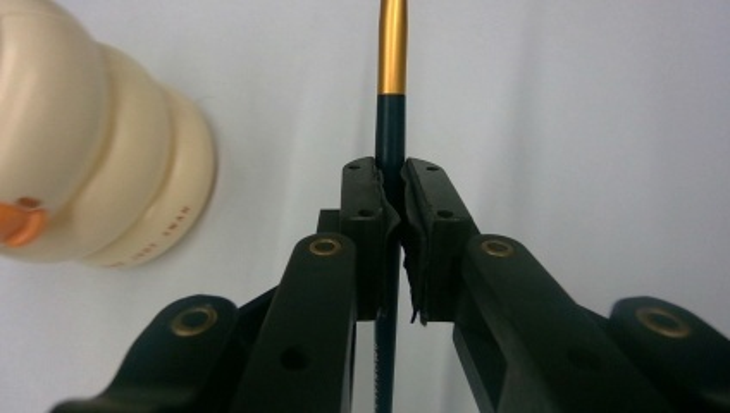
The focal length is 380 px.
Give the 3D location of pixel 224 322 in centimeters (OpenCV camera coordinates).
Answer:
(-2.2, 1.8, 5.9)

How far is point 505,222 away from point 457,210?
0.087 metres

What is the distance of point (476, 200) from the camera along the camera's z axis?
0.166 m

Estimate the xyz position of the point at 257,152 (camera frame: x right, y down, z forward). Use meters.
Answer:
(-0.058, -0.029, 0.202)

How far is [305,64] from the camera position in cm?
20.6

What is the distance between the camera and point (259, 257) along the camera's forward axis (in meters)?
0.188

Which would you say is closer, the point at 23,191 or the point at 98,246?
the point at 23,191

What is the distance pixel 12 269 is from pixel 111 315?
0.086m

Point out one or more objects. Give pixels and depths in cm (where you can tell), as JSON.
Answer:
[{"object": "holder", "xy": [93, 145], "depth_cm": 13.5}, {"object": "gold band", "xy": [391, 52]}]

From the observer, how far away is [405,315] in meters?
0.163

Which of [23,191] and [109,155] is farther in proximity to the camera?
[109,155]

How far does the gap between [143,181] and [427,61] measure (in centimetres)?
14.2

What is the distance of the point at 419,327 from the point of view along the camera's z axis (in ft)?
0.526

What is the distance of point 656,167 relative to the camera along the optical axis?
150mm

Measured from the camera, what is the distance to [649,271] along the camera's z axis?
0.468ft

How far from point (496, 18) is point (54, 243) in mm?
218

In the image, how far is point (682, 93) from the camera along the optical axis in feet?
0.501

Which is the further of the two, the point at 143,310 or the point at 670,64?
the point at 143,310
